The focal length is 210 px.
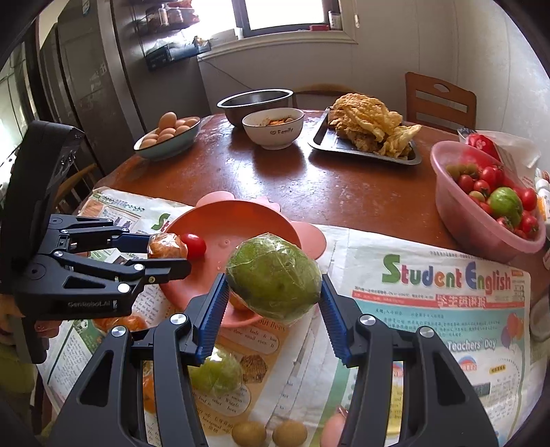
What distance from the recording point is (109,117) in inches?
24.68

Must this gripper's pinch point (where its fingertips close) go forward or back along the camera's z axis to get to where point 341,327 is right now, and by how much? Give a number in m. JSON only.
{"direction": "back", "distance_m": 0.055}

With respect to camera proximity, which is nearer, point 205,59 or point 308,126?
point 308,126

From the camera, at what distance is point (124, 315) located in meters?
0.092

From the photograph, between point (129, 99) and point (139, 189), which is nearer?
point (139, 189)

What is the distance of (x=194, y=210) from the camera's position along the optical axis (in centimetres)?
23.5

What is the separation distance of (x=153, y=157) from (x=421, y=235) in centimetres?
52.3

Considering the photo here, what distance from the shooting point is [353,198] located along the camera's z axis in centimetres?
25.8

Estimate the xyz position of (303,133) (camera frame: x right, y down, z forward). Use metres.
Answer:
(0.067, -0.201, 0.419)

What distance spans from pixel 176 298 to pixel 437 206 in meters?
0.319

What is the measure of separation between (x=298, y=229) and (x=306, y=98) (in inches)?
43.42

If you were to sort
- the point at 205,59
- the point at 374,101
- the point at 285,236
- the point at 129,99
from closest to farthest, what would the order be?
1. the point at 285,236
2. the point at 374,101
3. the point at 129,99
4. the point at 205,59

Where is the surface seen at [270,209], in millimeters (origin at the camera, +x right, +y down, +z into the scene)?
(-3, -18, 219)

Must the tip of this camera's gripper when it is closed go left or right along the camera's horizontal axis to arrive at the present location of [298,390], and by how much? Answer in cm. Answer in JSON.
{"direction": "right", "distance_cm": 1.8}

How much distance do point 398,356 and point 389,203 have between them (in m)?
0.225

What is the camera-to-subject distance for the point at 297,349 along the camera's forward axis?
14.5 cm

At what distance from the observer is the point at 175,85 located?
81.9 centimetres

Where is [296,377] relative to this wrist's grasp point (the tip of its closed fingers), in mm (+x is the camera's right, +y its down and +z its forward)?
(17, 77, 0)

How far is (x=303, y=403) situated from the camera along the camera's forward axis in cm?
11.3

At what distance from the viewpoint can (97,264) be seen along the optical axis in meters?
0.098

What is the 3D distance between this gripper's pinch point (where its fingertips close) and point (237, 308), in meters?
0.057

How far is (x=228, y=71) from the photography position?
97.2 cm

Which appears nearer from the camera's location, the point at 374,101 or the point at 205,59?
the point at 374,101

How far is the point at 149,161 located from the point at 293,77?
936 mm

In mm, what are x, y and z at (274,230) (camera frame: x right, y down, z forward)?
(2, 3, 212)

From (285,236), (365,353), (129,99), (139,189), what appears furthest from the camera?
(129,99)

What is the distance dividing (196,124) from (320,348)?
18.98 inches
